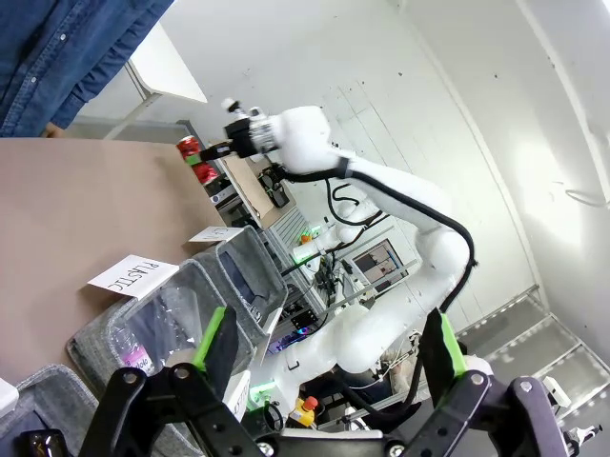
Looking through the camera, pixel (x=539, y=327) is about 2.86 m away.
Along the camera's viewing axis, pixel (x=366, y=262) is 2.81 m out.
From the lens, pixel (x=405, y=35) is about 2.88 m away.
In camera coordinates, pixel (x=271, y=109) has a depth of 3.27 m.
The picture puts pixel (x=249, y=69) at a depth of 3.14 m.
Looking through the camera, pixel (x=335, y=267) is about 2.58 m away.
